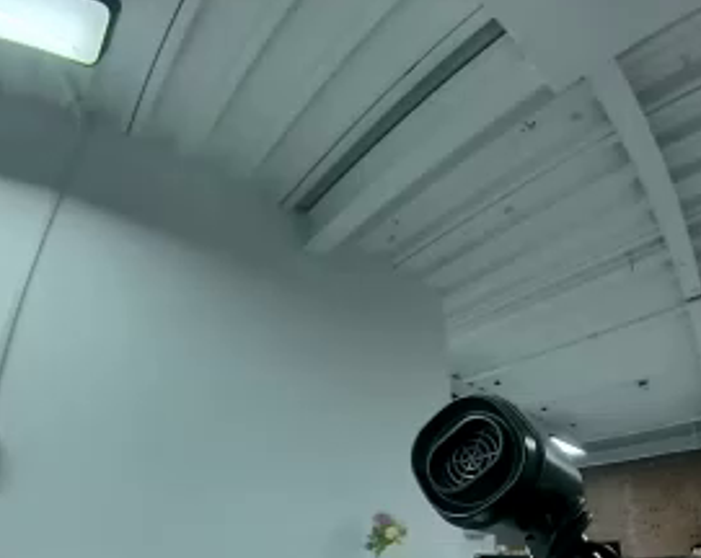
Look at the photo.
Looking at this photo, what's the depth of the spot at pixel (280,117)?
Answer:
1.48 meters
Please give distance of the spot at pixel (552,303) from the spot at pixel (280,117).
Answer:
1.92 meters
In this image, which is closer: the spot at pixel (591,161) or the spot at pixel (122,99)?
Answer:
The spot at pixel (122,99)
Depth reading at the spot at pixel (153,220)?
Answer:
1.31 meters
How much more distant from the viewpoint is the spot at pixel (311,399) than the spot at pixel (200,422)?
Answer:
0.32 meters
